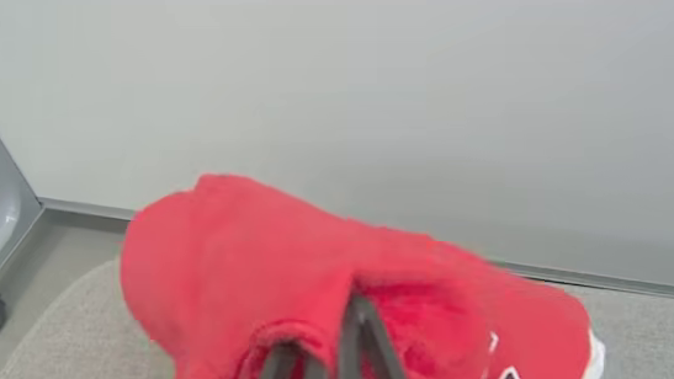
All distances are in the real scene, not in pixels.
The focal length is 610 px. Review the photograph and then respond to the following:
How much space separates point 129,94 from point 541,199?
0.434 m

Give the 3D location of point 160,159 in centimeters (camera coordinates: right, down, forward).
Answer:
(-20.2, -3.3, 70.4)

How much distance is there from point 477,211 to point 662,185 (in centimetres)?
17.3

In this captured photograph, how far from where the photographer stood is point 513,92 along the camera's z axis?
1.721ft

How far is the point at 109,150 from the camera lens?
716 millimetres

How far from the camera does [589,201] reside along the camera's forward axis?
22.89 inches

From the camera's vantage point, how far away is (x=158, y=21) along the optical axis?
1.880 ft

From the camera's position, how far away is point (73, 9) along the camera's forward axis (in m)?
0.591

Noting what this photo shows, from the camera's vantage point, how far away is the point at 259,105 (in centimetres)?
60.7

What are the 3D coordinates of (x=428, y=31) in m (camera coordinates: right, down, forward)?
(0.074, -0.127, 0.508)

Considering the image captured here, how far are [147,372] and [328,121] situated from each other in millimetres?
347

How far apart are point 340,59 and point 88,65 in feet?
0.885

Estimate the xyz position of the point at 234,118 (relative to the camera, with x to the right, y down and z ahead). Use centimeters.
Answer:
(-10.4, -7.0, 63.0)

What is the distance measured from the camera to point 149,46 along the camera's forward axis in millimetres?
595

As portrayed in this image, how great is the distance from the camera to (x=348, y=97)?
0.573 metres

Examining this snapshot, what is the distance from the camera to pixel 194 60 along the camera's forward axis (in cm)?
59.3

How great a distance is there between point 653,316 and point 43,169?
0.719 meters

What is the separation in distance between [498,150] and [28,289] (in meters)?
0.637
